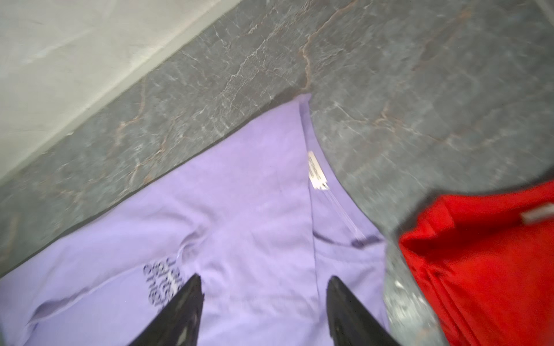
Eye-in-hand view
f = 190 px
Prompt: how much further does the gripper need to advance to be level with the folded red cloth at (479, 254)
a) 57 millimetres
b) 104 millimetres
Response: a)

Prompt: How far left/right must the TCP travel to sit in line with the folded red cloth at (479, 254)?
a) 188 millimetres right
b) 188 millimetres left
Response: a)

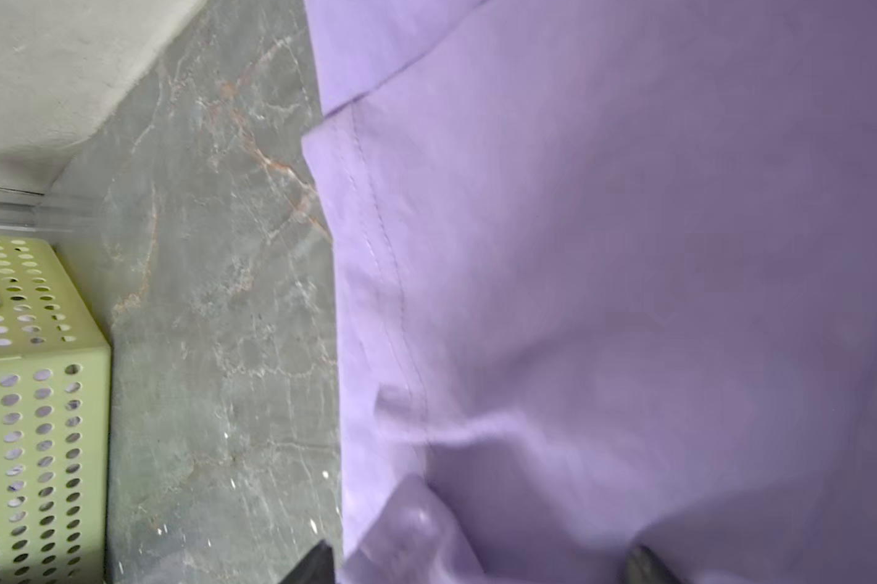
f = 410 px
Prompt: how much further does the gripper need to advance to be level with the pale green perforated basket at (22, 353)
a) 59 millimetres
b) 103 millimetres
c) 179 millimetres
Response: c)

Prompt: How far left/right must the TCP travel to sit in line with the pale green perforated basket at (22, 353)?
a) 300 millimetres right
b) 300 millimetres left
Response: b)

